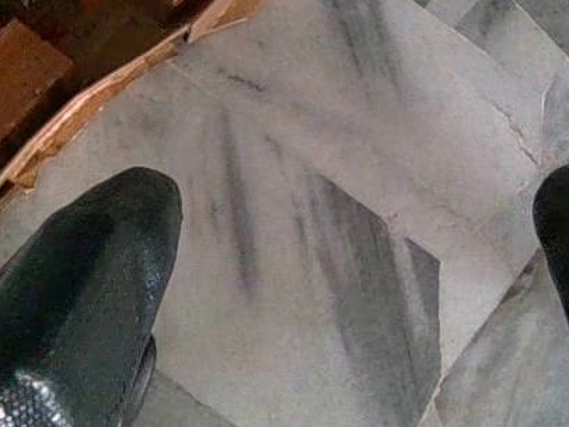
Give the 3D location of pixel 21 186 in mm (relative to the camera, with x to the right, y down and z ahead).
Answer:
(-310, -33, 686)

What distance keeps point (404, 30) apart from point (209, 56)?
29.8 centimetres

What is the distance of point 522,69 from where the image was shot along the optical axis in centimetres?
85.6

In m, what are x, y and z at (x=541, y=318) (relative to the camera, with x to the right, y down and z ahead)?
(0.358, 0.146, 0.788)

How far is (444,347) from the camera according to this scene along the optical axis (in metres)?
0.759

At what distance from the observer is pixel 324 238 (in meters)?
0.759

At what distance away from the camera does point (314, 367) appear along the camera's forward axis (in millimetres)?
729

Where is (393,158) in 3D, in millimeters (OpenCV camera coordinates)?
(154, -77, 794)

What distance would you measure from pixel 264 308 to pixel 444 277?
250 millimetres

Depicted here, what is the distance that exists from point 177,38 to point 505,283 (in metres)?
0.556

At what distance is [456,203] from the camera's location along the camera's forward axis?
2.617 feet

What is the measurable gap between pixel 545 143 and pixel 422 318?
33.5 cm

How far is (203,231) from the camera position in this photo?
0.736 m

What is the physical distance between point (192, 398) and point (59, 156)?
0.339 meters

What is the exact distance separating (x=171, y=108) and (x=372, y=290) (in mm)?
359

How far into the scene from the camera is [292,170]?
2.521 feet

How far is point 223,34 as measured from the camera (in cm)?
78.6

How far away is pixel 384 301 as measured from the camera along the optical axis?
75.7 centimetres
